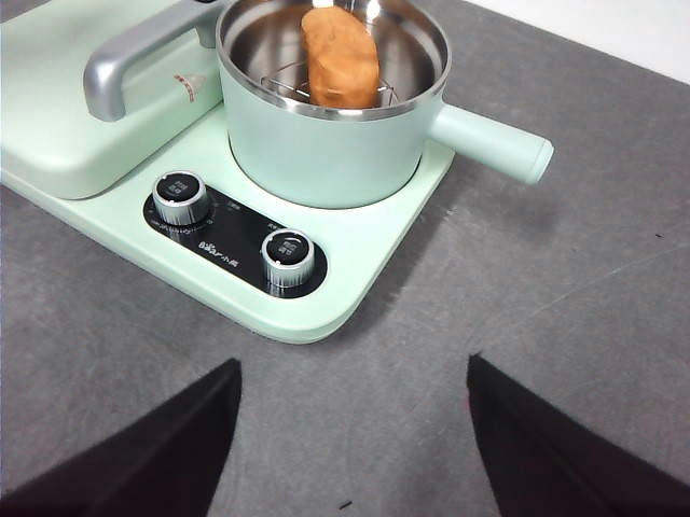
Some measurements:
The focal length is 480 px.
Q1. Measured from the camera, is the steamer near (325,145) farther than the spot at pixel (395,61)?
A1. no

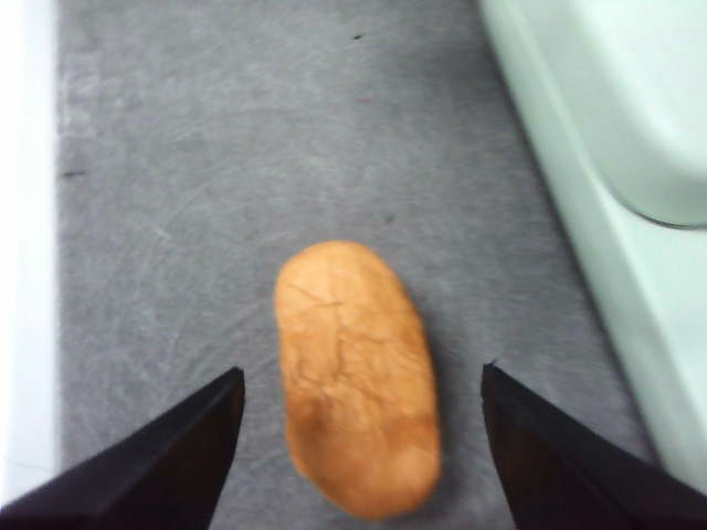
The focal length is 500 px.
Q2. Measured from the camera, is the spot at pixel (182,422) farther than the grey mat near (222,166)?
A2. no

